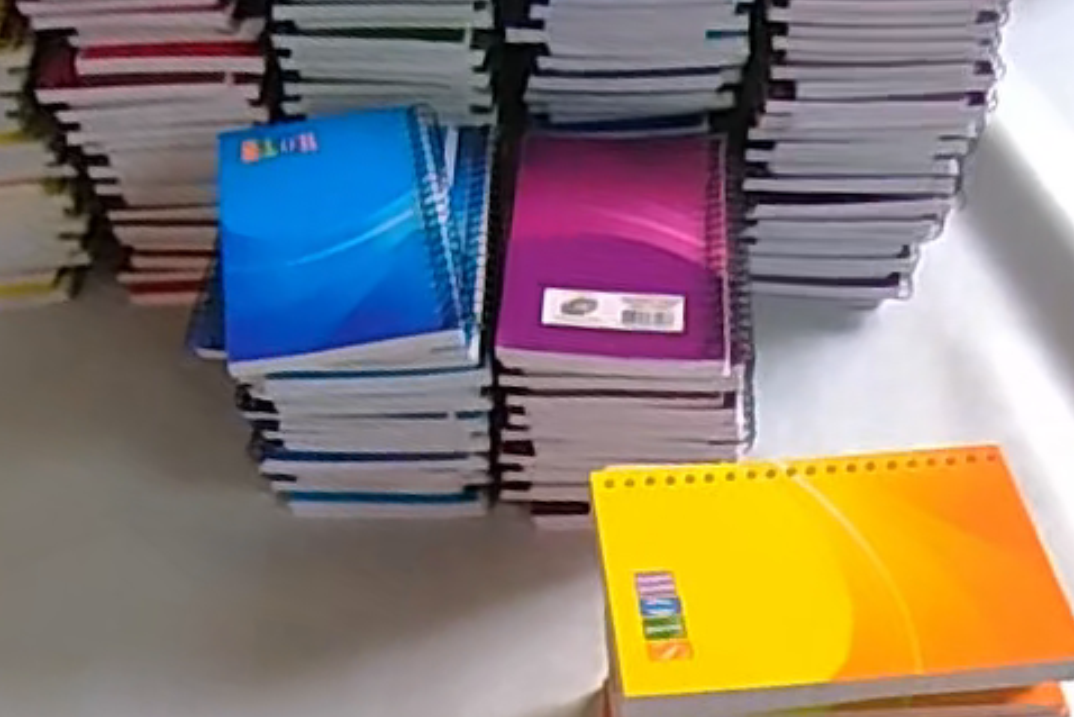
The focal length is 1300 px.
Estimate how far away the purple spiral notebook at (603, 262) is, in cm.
49.4
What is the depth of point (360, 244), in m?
0.48
